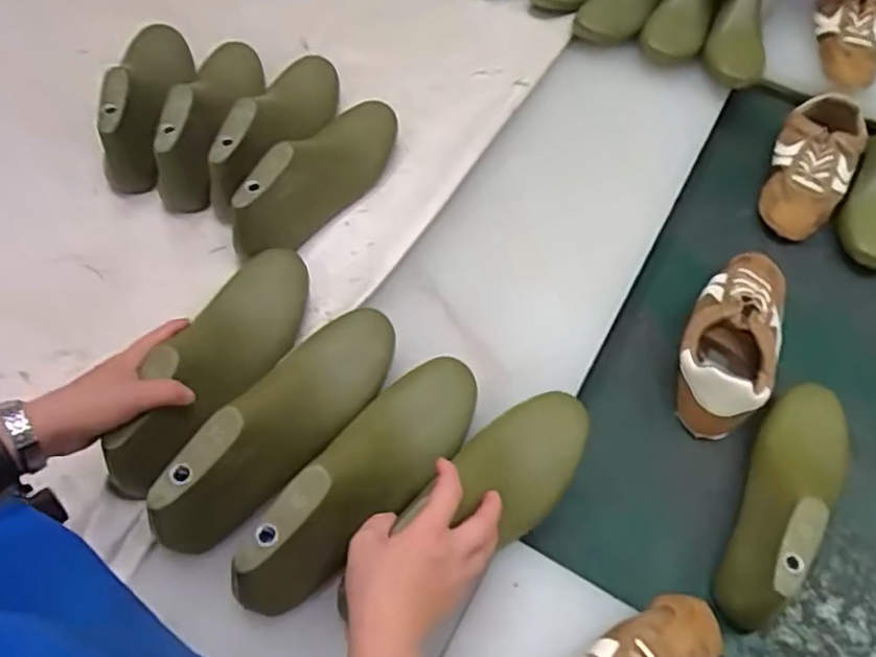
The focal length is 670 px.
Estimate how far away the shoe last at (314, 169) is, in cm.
73.2
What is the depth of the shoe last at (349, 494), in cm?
55.1
